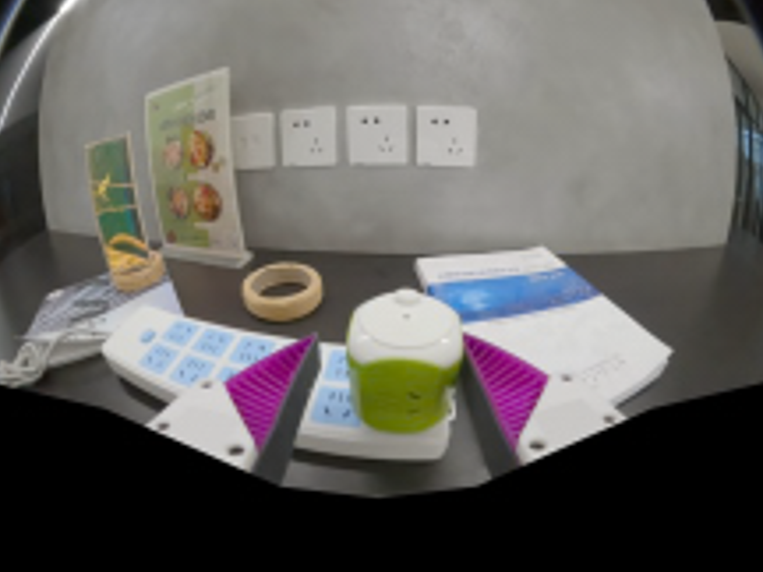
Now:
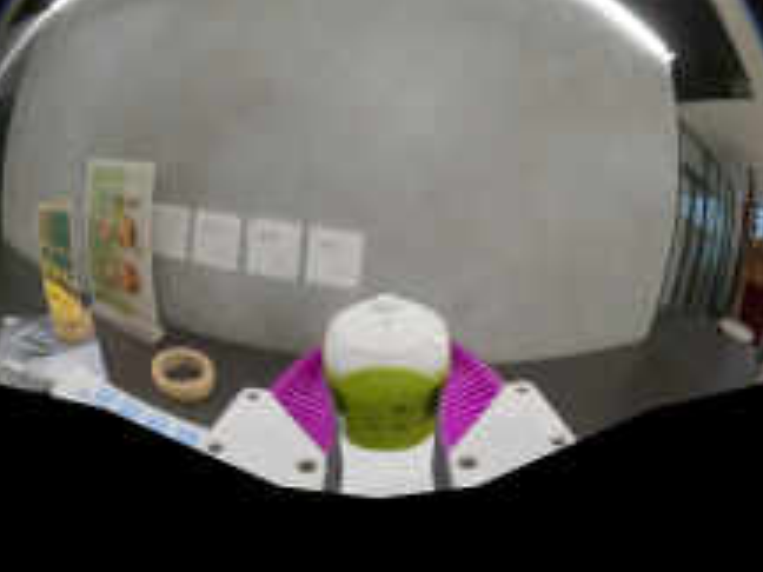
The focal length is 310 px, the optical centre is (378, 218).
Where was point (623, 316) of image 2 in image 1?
[708, 213]
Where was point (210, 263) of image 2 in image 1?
[304, 162]
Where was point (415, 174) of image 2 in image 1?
[515, 45]
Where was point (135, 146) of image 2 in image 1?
[200, 65]
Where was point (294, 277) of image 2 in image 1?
[405, 161]
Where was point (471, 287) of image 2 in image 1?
[585, 164]
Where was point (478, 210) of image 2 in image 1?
[581, 82]
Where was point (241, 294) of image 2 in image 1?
[344, 193]
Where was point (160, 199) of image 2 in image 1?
[236, 109]
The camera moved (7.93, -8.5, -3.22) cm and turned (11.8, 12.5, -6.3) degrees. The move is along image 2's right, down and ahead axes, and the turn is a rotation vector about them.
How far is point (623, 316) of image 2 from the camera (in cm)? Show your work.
In image 1: (708, 213)
Lens distortion: too large to triangulate
Estimated depth ≈ 58.9 cm
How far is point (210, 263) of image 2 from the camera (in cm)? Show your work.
In image 1: (304, 162)
Lens distortion: too large to triangulate
Estimated depth ≈ 46.8 cm
